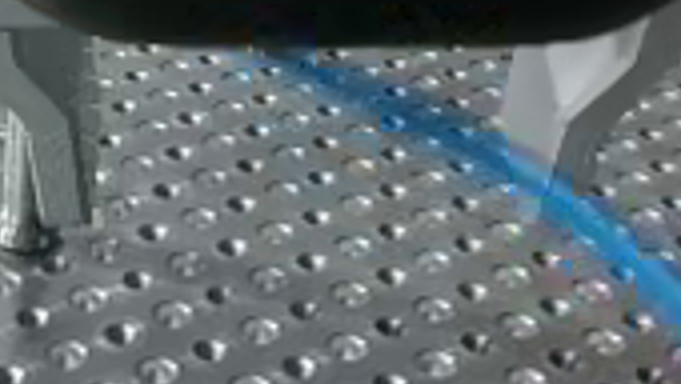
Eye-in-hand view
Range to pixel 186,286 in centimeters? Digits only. 28.5
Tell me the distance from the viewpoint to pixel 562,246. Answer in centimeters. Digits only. 33.0
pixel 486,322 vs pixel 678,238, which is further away pixel 678,238
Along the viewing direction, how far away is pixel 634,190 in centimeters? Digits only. 36.3
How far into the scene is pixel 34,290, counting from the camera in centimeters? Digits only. 27.4
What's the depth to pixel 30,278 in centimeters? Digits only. 27.7
